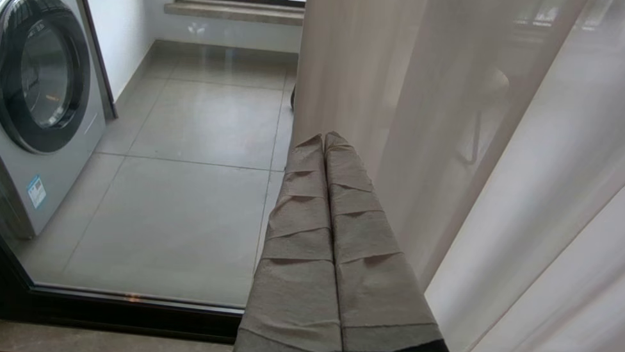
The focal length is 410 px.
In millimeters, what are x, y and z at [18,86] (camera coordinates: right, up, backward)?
(-796, 242, -1073)

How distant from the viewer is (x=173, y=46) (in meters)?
2.078

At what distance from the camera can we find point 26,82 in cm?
111.1

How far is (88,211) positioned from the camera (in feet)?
4.627

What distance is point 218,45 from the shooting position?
2092 mm

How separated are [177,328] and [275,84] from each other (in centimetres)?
123.8

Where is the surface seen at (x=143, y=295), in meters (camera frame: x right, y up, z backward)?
(-0.479, -0.338, -1.151)

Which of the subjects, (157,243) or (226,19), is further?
(226,19)

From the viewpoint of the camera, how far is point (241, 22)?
79.13 inches

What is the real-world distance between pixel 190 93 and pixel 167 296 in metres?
0.987

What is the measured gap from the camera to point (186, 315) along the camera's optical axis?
3.686 ft

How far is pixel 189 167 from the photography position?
1.601 metres

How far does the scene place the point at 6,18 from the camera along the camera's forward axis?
3.317ft

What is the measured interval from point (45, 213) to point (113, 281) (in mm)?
324

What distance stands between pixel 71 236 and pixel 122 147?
1.403ft

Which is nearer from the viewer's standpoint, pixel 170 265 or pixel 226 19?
pixel 170 265

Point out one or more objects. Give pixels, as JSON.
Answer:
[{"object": "white sheer curtain", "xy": [518, 145]}]
